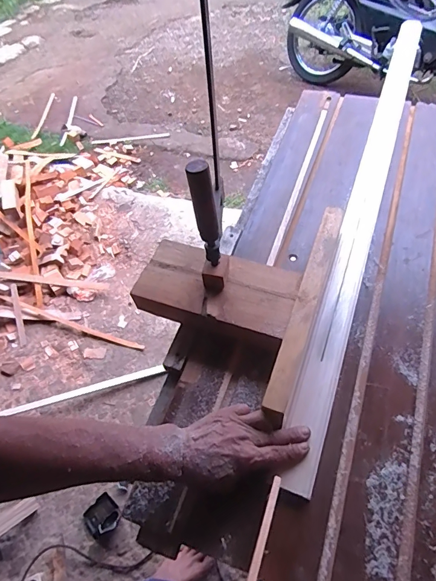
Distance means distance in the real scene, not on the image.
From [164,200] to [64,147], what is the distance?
2.818ft

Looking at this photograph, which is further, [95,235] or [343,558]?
[95,235]

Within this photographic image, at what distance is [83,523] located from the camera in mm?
1194

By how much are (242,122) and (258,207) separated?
6.555 ft

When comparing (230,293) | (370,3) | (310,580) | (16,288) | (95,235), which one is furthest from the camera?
(370,3)

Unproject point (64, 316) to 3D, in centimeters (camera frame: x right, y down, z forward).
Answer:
(-63.3, 10.6, 160.4)

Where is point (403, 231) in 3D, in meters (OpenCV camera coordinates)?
(0.333, -0.107, 0.697)

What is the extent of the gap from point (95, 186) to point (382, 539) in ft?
6.71

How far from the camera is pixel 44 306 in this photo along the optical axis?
5.460 feet

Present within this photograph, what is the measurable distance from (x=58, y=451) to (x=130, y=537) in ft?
3.23

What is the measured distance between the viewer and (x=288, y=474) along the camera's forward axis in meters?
0.47

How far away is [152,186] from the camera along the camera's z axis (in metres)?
2.17

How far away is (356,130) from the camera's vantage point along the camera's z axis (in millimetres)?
868

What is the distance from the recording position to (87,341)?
5.096ft

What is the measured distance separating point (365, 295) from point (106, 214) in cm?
158.0

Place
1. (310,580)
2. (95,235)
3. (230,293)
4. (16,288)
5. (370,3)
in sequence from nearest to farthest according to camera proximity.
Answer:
(310,580)
(230,293)
(16,288)
(95,235)
(370,3)

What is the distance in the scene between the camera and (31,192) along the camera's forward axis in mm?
1940

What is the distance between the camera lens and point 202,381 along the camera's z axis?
1.872ft

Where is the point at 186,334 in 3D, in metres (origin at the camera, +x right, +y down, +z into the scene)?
(-0.050, 0.070, 0.612)

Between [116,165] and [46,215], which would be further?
[116,165]

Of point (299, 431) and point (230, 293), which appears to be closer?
point (299, 431)

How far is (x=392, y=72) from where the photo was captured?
96.5cm

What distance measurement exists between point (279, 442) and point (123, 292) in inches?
50.90
